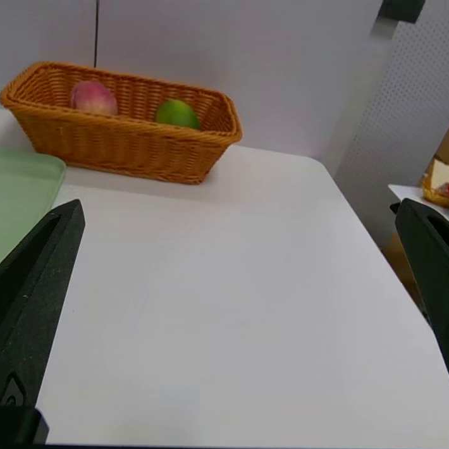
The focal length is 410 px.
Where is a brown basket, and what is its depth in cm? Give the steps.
Location: (122, 144)
Edges: (1, 102), (231, 144)
Apparent size = √((231 - 1)² + (144 - 102)²) = 234 px
True size ≈ 26.5 cm
Depth = focal length · true size / apparent size = 410 · 26.5 / 234 = 46.4 cm
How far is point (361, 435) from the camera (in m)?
0.297
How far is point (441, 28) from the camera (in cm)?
133.6
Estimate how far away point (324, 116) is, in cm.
69.8
